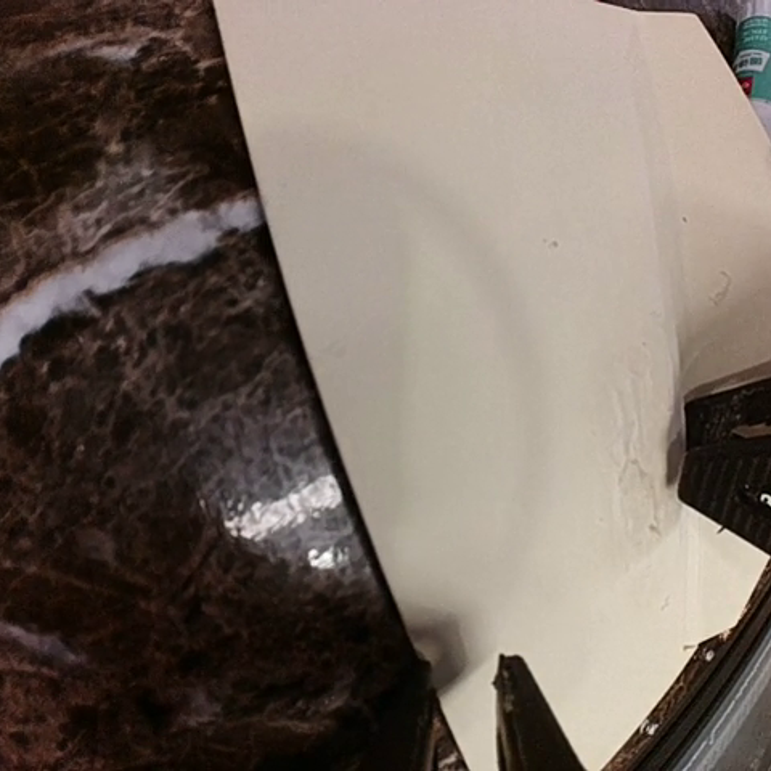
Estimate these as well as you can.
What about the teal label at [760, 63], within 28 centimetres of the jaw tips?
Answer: yes
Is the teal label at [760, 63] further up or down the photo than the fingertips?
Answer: up
